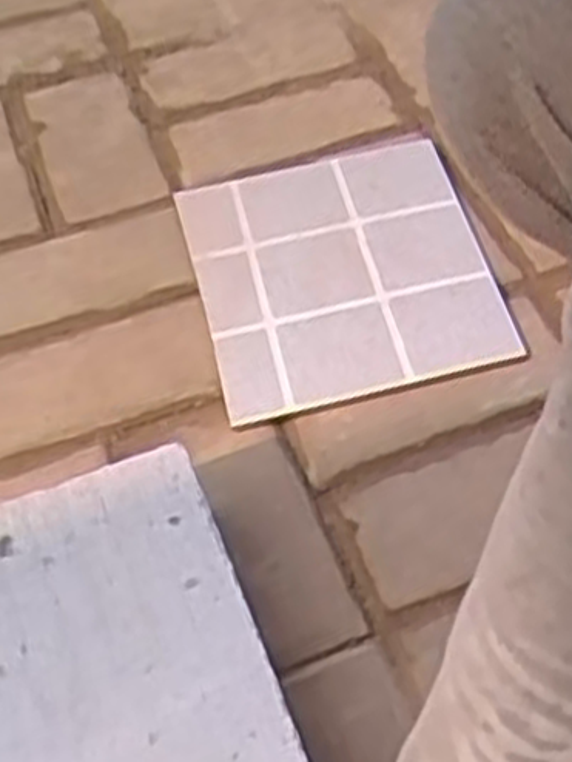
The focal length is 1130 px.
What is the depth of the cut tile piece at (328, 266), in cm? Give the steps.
Edge pixels: (204, 313), (481, 246)
Actual span: about 21.2 cm
Span in the image = sqrt((481 - 204)^2 + (313 - 246)^2) = 285 px
Distance = focal length * actual span / span in the image = 1130 * 21.2 / 285 = 84.1 cm
